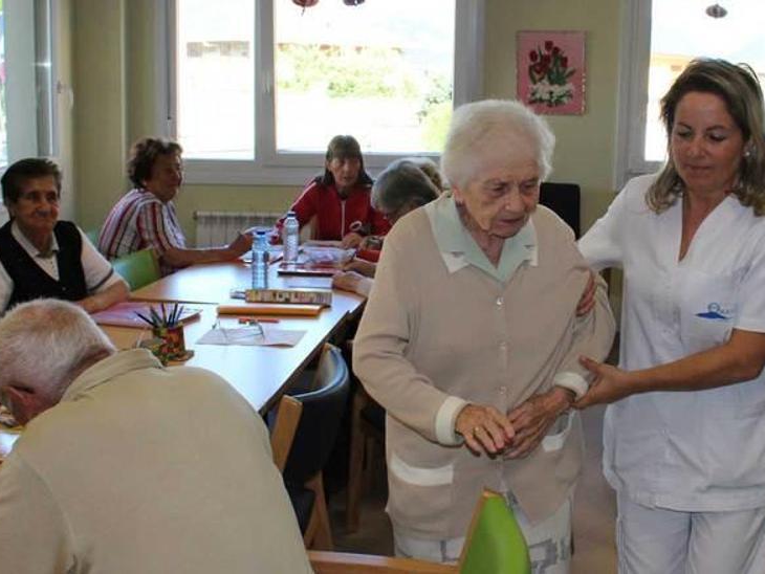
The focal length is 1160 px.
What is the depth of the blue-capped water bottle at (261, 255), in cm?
460.5
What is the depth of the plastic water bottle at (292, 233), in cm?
525.8
